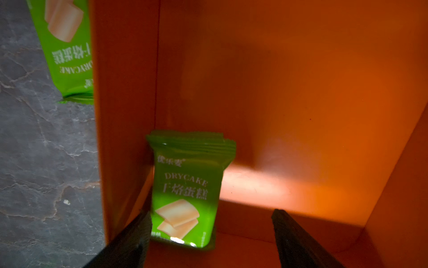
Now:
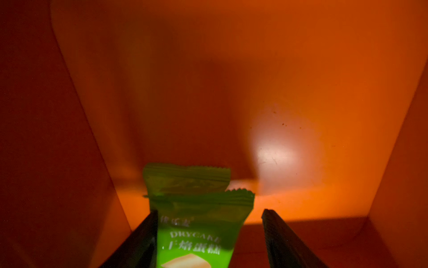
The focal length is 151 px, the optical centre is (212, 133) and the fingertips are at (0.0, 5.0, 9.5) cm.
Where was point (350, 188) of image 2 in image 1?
[353, 194]
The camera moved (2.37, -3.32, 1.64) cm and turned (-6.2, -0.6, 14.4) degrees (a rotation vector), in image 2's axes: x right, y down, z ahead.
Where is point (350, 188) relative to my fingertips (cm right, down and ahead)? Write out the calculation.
Same point in image 1: (353, 194)
Lens distortion: small
With the camera's turn undone = (353, 194) rotated by (6.2, 0.6, -14.4) degrees = (361, 140)
Shift in y = 140 − 188 = -48 px
Pixels from centre = 140 − 133 = 7 px
Depth = (focal length × move down − pixels from centre × move ahead) / shift = (151 × (-3.32) − 7 × 1.64) / (-48) = (-501.32 − 11.48) / (-48) = -512.8 / (-48) = 10.7 cm
Right of the camera ≈ 9.8 cm
Down from the camera ≈ 3.7 cm
Offset = (right, down, depth) − fingertips = (9.8, 3.7, 10.7) − (0.0, 5.0, 9.5) = (9.8, -1.3, 1.2) cm
Between the fingers? no
